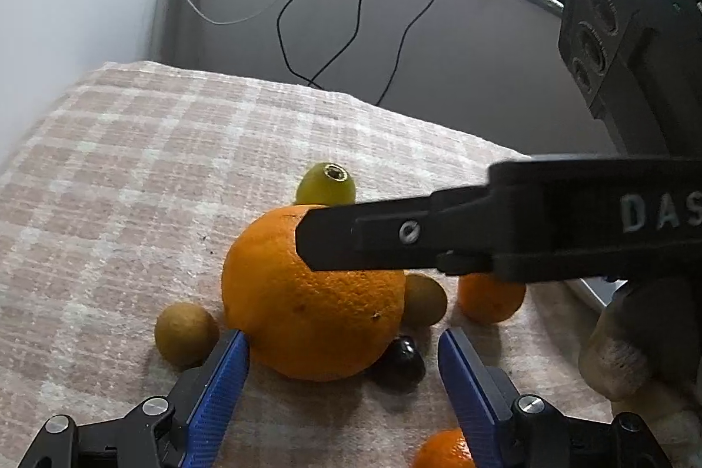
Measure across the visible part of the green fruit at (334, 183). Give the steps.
Physical span ≈ 3.1 cm
Endpoints: (300, 182), (355, 185)
Apparent span = √((355 − 300)² + (185 − 182)²) = 55 px
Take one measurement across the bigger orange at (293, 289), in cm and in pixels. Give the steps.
Physical span ≈ 6.9 cm
Endpoints: (232, 243), (379, 356)
Apparent span = √((379 − 232)² + (356 − 243)²) = 185 px
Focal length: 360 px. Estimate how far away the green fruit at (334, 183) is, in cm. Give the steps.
Depth = focal length × physical span / apparent span = 360 × 3.1 / 55 = 20.3 cm
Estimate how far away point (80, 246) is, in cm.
14.9
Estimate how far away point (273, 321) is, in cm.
11.5
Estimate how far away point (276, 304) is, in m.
0.115
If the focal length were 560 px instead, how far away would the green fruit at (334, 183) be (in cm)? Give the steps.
Depth = focal length × physical span / apparent span = 560 × 3.1 / 55 = 31.6 cm
